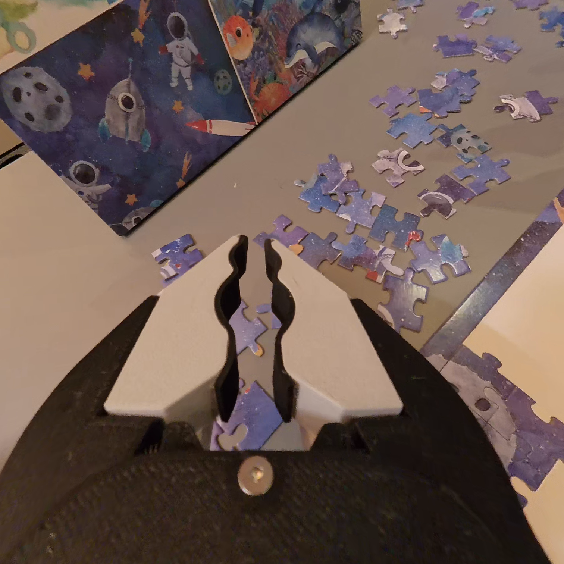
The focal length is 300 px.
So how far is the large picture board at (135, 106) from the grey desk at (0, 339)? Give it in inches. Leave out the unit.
7.3
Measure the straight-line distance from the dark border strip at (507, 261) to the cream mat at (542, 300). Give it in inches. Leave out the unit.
1.2
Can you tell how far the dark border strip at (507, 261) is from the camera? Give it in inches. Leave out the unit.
8.1
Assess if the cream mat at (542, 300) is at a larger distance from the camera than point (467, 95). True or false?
False
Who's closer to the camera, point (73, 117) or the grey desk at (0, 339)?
point (73, 117)
